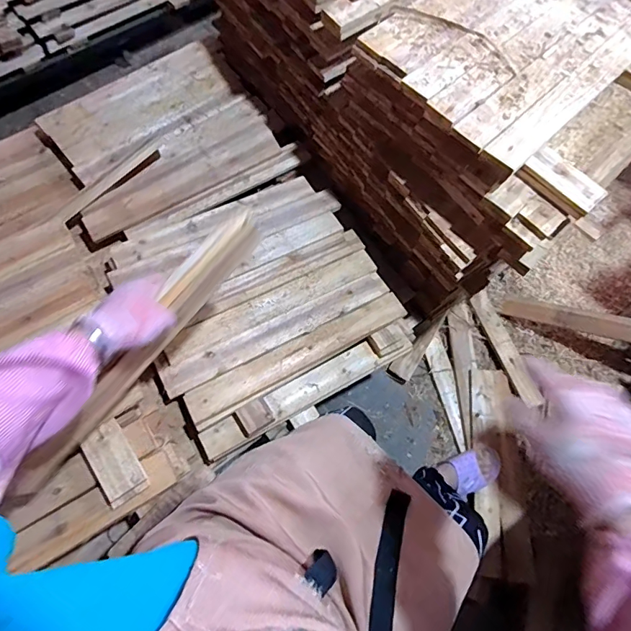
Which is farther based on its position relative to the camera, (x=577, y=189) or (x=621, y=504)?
(x=577, y=189)

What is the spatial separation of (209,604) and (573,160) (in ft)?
2.848

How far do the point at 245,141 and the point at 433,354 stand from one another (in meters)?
0.761

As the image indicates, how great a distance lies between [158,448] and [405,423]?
26.31 inches

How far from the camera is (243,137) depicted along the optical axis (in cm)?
109.8

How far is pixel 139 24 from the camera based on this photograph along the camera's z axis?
4.760 feet

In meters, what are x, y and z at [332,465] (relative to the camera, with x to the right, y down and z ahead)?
(0.026, 0.233, 0.676)

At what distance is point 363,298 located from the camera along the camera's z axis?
96.6cm

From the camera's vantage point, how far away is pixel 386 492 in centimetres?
67.6

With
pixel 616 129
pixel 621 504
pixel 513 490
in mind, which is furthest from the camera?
pixel 513 490

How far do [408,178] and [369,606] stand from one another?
29.65 inches

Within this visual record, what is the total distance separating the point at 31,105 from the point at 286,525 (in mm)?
1522

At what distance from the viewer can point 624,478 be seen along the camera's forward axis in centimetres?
36.4

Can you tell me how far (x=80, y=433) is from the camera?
600 mm

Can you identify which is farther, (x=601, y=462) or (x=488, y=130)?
(x=488, y=130)

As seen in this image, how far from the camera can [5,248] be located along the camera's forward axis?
741mm

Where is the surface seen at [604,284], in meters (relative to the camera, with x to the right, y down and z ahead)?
(0.895, -0.097, 1.349)

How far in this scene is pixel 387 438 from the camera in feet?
3.726

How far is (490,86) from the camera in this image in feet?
2.486

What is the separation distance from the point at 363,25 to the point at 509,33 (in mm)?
272

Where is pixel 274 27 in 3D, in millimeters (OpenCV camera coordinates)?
(-92, -648, 981)

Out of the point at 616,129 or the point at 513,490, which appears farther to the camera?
the point at 513,490

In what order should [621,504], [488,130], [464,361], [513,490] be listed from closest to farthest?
[621,504] < [488,130] < [513,490] < [464,361]
